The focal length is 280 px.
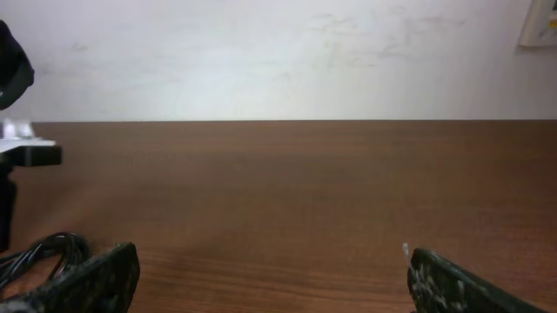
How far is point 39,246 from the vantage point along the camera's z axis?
1.054 ft

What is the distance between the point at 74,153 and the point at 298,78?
0.473m

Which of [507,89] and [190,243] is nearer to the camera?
[190,243]

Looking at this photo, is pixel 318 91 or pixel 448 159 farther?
pixel 318 91

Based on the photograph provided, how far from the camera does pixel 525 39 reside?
0.498 m

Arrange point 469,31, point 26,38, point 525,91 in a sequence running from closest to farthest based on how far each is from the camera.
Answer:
point 469,31, point 525,91, point 26,38

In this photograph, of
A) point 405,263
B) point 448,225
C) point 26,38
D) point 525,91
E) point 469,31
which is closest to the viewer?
point 405,263

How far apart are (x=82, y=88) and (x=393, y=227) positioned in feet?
2.368

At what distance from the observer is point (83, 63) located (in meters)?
0.630

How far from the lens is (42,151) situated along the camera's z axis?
32.3 centimetres

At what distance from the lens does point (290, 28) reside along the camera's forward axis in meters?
0.544

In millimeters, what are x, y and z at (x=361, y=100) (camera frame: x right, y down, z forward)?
(180, -116, 594)

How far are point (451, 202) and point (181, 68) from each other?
55.5 cm

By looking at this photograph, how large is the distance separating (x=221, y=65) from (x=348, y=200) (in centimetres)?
39.2

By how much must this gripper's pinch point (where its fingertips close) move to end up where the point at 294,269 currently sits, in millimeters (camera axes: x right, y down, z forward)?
(19, 82, 196)

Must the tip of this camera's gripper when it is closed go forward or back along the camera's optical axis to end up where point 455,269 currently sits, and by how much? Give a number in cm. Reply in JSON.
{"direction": "back", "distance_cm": 2.0}

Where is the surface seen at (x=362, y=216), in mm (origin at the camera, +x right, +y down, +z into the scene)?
(108, 76, 353)

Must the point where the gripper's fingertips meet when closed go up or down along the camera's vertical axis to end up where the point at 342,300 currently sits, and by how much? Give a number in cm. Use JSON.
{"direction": "down", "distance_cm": 9.8}

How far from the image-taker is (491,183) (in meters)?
0.394

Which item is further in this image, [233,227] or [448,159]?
[448,159]

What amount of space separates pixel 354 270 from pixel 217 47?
0.491 m

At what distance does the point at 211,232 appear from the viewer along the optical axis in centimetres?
34.3

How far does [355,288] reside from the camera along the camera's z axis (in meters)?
0.267

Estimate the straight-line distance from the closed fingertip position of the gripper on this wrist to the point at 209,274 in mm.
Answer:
225

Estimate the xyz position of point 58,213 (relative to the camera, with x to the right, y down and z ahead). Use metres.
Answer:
(-0.306, 0.082, 0.394)

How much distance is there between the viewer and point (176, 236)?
1.123 ft

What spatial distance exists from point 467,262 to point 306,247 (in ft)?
0.537
